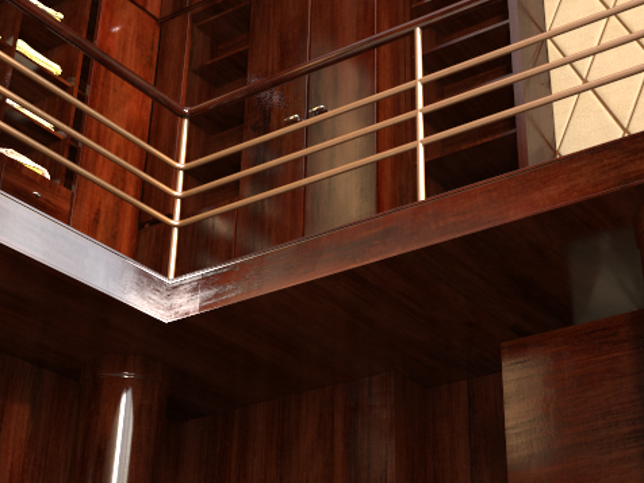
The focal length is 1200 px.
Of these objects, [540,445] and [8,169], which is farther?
[8,169]

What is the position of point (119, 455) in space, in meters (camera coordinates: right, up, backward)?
(-0.69, -0.73, -4.26)

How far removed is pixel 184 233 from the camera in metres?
5.21

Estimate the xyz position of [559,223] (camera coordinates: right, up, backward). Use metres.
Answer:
(0.69, 0.05, -3.45)

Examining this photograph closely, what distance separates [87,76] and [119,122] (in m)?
0.47

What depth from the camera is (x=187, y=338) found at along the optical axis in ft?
14.0

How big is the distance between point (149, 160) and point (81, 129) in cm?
37

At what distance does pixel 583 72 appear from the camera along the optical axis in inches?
190

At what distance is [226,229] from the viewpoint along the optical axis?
16.6 ft

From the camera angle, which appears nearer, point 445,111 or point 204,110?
point 204,110

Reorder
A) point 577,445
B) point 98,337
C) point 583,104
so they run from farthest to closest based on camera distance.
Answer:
point 583,104 > point 98,337 > point 577,445

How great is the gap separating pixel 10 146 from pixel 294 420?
177cm

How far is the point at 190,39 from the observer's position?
18.8 ft

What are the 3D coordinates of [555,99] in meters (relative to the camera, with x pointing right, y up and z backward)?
(0.71, 0.43, -3.58)

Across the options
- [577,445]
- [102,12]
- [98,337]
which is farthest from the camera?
[102,12]

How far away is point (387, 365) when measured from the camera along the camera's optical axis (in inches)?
176

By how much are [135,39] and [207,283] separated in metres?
1.99

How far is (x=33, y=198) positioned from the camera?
492 centimetres

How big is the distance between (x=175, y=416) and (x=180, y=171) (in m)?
1.10

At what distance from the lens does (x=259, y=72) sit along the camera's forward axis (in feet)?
17.5

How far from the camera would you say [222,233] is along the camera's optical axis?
16.6ft

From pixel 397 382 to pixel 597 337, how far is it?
1018 mm

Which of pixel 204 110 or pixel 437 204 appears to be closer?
pixel 437 204
